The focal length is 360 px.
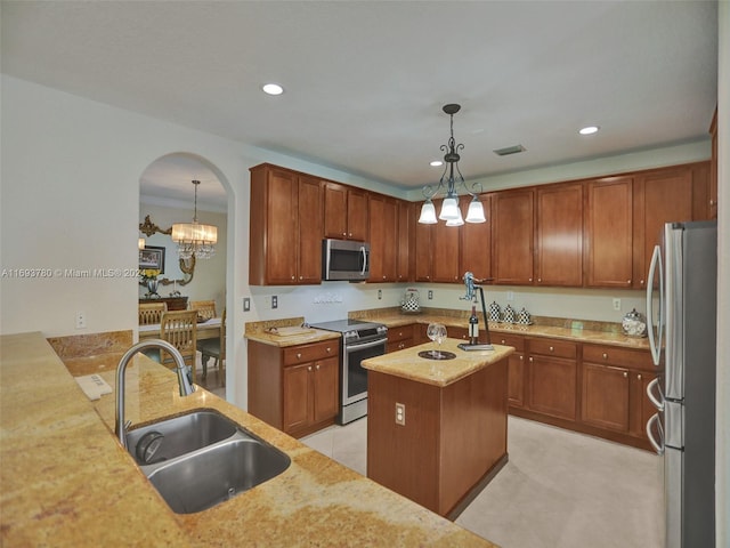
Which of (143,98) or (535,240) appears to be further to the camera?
(535,240)

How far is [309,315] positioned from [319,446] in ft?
4.67

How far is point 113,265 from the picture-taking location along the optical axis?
277 centimetres

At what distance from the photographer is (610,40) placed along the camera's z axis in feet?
6.30

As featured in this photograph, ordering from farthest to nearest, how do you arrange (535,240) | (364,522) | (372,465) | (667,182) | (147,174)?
1. (147,174)
2. (535,240)
3. (667,182)
4. (372,465)
5. (364,522)

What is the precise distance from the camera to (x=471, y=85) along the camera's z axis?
2375 millimetres

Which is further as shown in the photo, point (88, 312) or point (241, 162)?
point (241, 162)

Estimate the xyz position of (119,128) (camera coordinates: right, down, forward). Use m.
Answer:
(-1.87, -1.11, 2.77)

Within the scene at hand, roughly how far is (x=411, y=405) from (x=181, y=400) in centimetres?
128

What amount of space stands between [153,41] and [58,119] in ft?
3.71

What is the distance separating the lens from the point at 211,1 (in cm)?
167

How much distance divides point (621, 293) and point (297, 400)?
11.1 ft

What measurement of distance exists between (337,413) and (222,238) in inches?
196

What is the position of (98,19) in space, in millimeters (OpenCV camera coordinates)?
(-1318, -1256, 1806)

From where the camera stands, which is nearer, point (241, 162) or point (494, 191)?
point (241, 162)

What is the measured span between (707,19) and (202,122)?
3.26 meters

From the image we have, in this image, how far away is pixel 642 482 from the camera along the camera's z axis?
270 centimetres

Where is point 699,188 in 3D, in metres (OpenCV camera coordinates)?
(2.91, -0.74, 3.17)

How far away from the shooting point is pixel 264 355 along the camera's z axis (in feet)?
11.1

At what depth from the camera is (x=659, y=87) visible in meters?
2.37

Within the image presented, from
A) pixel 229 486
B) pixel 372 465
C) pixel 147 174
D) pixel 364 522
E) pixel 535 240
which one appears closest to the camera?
pixel 364 522

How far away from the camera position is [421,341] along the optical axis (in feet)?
15.6

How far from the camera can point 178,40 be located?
6.42ft
